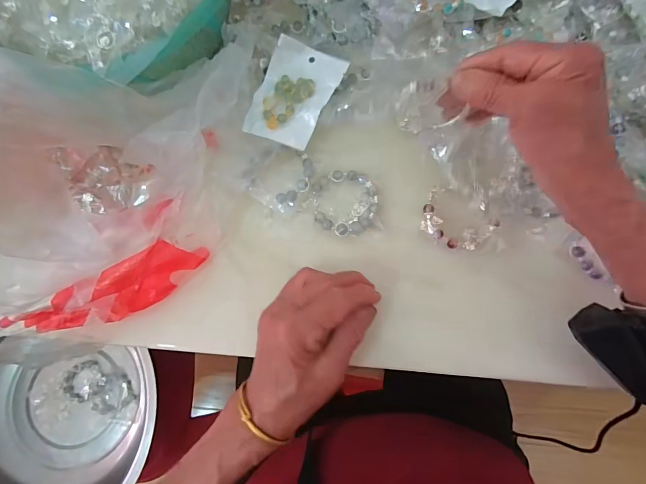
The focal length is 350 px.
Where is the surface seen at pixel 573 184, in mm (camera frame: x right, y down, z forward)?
(151, -34, 214)

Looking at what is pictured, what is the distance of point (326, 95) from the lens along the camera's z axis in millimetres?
316

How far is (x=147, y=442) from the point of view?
18.51 inches

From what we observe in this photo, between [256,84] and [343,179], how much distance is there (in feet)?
0.394

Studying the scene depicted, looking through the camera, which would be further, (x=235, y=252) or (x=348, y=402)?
(x=348, y=402)

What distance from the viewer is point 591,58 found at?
0.199m

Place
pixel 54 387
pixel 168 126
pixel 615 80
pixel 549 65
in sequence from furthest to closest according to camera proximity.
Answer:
pixel 54 387, pixel 615 80, pixel 168 126, pixel 549 65

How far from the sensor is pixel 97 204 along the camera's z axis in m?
0.312

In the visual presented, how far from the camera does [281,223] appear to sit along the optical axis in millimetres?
314

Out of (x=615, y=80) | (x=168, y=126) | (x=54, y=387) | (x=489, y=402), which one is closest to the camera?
(x=168, y=126)

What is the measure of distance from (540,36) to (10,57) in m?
0.393

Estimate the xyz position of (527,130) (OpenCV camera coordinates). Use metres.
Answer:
(0.124, -0.068, 0.215)

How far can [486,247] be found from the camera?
0.978 ft

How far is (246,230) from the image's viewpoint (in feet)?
1.026

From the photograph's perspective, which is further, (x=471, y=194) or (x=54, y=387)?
(x=54, y=387)

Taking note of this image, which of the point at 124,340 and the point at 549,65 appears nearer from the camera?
the point at 549,65

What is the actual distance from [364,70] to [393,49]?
0.031 m

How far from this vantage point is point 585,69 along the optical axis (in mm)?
199

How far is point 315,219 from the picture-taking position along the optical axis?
31.1 centimetres

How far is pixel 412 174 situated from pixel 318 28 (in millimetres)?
169

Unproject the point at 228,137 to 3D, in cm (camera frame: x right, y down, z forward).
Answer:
(-8.5, -9.4, 31.9)

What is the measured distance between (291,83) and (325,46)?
0.194ft

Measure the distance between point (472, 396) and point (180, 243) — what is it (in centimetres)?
43.1
